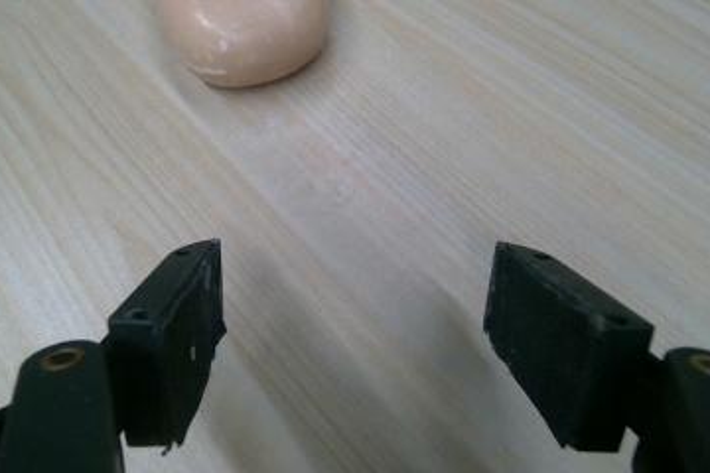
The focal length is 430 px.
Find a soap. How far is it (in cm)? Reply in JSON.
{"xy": [243, 36], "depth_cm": 12.7}
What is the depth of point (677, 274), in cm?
12.3
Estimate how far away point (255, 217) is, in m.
0.133
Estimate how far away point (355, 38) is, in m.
0.153
